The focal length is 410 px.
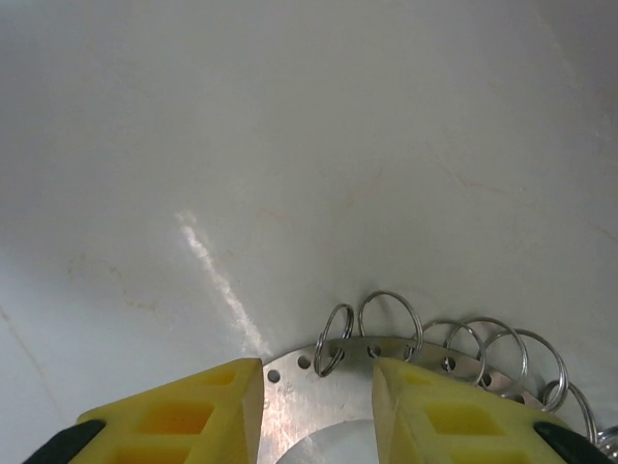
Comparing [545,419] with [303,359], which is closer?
[545,419]

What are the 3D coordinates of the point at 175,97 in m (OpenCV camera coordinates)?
(-0.044, -0.044, 0.134)

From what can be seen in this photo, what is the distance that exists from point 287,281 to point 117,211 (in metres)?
0.064

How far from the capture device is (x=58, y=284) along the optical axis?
0.147 m

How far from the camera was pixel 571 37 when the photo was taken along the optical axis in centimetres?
11.3

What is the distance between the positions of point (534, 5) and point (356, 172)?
0.224 feet

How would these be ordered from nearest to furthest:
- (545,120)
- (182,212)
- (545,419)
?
1. (545,419)
2. (545,120)
3. (182,212)

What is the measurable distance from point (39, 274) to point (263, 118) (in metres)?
0.100

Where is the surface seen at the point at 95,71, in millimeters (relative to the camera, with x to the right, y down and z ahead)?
(-73, -55, 138)

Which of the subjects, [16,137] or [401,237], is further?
[16,137]

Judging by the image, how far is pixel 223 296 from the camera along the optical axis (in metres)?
0.136

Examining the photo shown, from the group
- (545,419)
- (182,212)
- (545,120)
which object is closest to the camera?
(545,419)

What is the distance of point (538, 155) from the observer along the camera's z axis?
0.382 ft

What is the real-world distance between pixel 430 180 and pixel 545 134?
3.5cm

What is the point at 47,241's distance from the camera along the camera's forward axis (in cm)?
14.7

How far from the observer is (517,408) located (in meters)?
0.067

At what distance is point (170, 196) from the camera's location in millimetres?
137

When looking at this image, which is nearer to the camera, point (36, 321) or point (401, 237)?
point (401, 237)

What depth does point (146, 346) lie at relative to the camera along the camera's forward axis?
143mm

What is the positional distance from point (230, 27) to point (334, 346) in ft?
0.351

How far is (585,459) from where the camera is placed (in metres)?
0.054

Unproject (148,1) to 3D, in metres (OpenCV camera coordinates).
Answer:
(-0.053, -0.076, 0.133)

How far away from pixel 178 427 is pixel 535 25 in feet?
0.444
